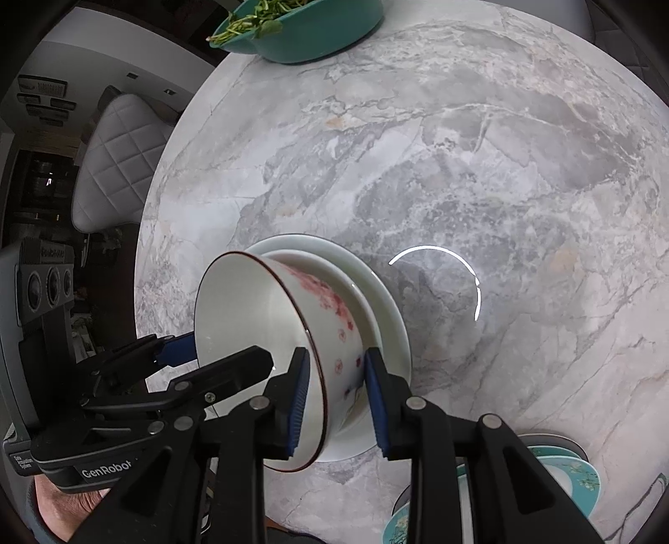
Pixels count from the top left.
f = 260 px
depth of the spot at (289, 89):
23.5 cm.
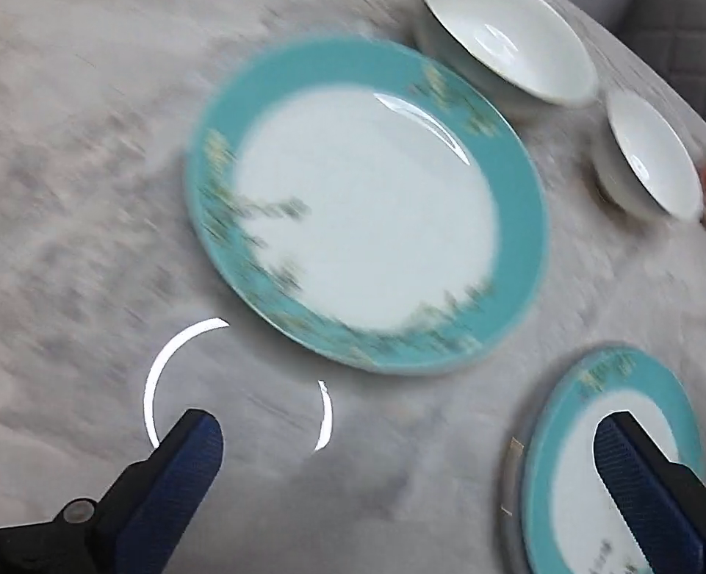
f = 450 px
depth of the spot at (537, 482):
22.6 cm.
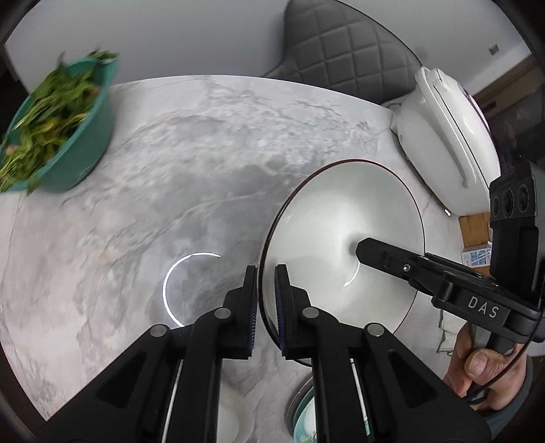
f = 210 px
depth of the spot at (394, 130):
43.7 cm.
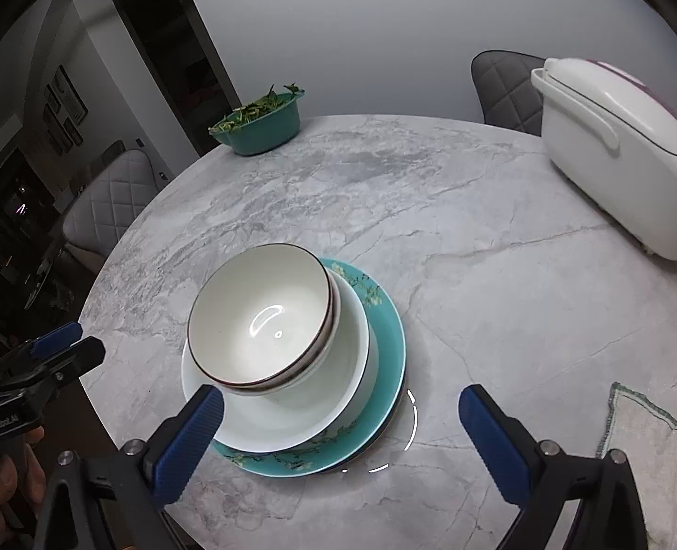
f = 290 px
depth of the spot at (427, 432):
21.1 cm.
